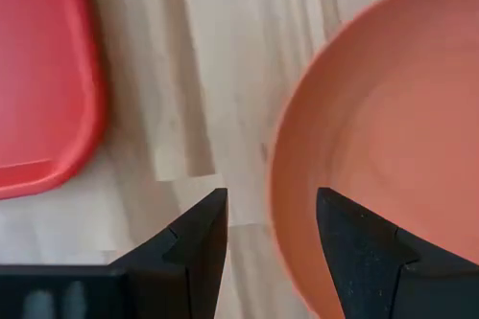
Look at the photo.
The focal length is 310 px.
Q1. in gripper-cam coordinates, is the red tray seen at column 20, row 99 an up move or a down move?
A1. Up.

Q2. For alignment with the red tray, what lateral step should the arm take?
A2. Left 0.179 meters.

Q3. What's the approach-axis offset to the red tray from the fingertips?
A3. Approx. 0.130 meters.

